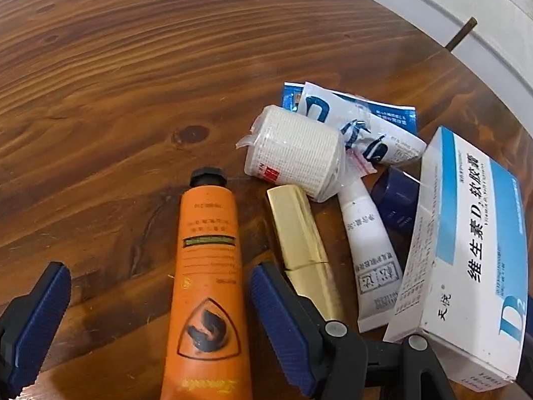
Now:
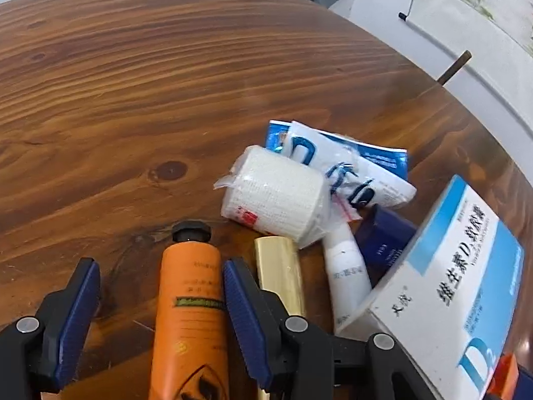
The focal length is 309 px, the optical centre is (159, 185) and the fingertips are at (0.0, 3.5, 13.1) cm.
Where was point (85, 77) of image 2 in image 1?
[100, 53]
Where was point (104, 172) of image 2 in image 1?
[129, 140]
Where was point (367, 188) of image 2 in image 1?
[381, 143]
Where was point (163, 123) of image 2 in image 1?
[181, 91]
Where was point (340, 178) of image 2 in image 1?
[354, 134]
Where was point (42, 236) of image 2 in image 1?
[75, 202]
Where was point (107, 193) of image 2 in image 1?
[134, 158]
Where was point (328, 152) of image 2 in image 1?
[341, 110]
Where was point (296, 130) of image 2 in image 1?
[309, 90]
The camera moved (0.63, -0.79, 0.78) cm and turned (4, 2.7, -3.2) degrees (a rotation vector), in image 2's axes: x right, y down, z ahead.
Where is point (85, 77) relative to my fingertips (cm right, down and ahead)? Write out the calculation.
Match in image 1: (100, 53)
Lens distortion: too large to triangulate
Estimated depth ~ 23.8 cm
Right of the camera ~ -6.1 cm
Down from the camera ~ -8.9 cm
Offset = (right, down, depth) - fingertips = (-6.1, -8.9, 23.8) - (0.0, 3.5, 13.1) = (-6.1, -12.4, 10.7) cm
Between the fingers? no
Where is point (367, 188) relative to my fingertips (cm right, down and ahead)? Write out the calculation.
Match in image 1: (381, 143)
Lens distortion: too large to triangulate
Estimated depth ~ 13.7 cm
Right of the camera ~ 11.1 cm
Down from the camera ~ 0.1 cm
Offset = (right, down, depth) - fingertips = (11.1, 0.1, 13.7) - (0.0, 3.5, 13.1) = (11.1, -3.4, 0.6) cm
Between the fingers? no
